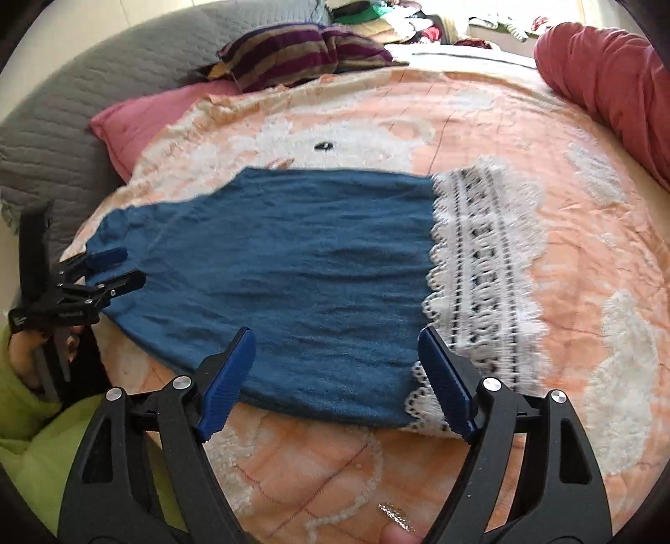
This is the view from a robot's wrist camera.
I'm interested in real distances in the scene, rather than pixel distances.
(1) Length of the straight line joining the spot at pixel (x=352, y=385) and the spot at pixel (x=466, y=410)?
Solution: About 2.5 inches.
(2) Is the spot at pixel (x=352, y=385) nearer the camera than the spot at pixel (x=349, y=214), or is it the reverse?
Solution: The spot at pixel (x=352, y=385) is nearer.
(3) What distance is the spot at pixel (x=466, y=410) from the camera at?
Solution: That's 2.5 inches.
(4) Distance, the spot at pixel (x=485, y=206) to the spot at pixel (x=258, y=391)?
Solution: roughly 7.7 inches
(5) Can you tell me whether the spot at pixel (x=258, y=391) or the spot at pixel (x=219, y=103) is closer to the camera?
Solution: the spot at pixel (x=258, y=391)
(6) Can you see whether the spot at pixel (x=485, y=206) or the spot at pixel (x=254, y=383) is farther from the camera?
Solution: Probably the spot at pixel (x=485, y=206).
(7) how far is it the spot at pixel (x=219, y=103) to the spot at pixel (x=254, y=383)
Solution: I'd say 29.0 inches.
